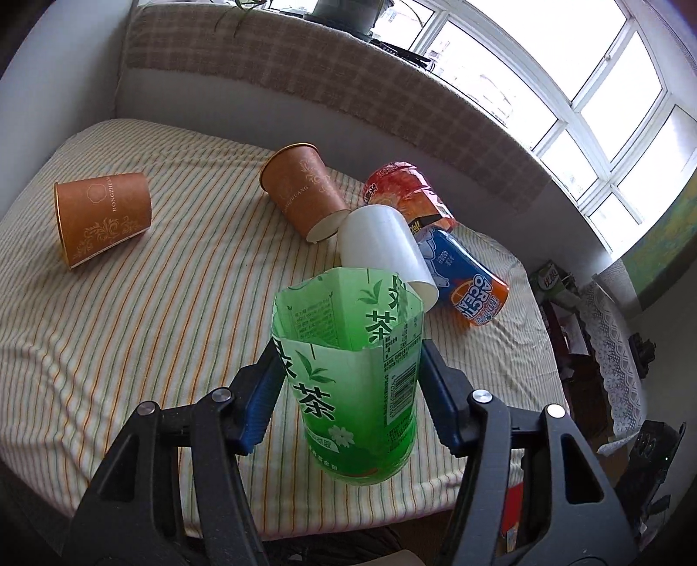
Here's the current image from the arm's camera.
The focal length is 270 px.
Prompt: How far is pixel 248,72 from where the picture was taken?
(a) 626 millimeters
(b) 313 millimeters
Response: b

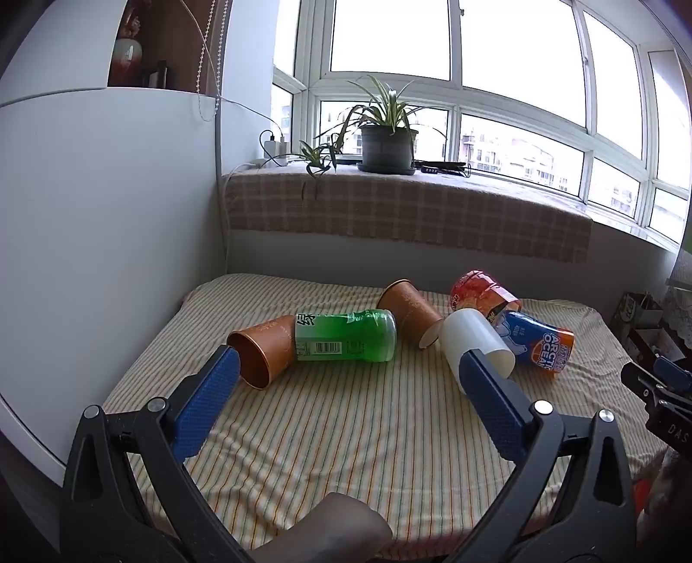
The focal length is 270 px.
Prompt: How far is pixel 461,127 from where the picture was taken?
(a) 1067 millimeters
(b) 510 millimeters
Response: a

